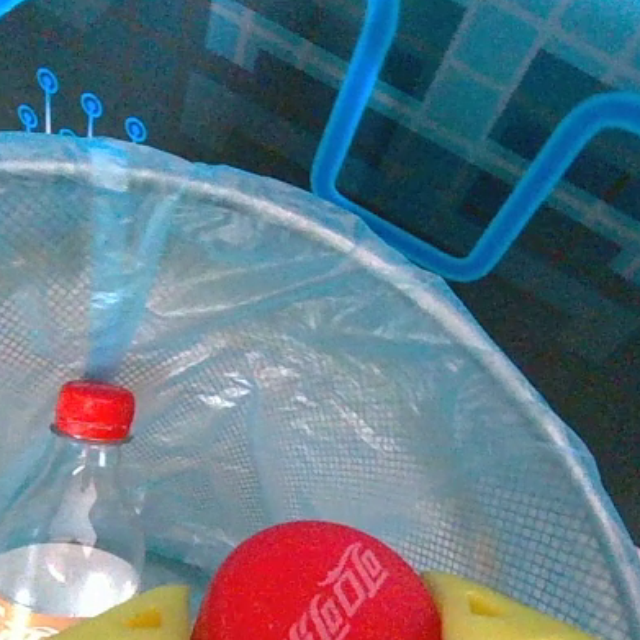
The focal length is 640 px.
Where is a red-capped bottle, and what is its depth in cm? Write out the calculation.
Position in the image: (64, 562)
Edge pixels: (0, 522), (143, 542)
Size in pixels = √((143 − 0)² + (542 − 522)²) = 144 px
True size ≈ 5.9 cm
Distance from the camera = focal length × true size ÷ size in pixels = 640 × 5.9 ÷ 144 = 26.2 cm
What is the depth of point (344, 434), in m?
0.244
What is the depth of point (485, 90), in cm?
33.7
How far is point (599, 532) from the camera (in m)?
0.170
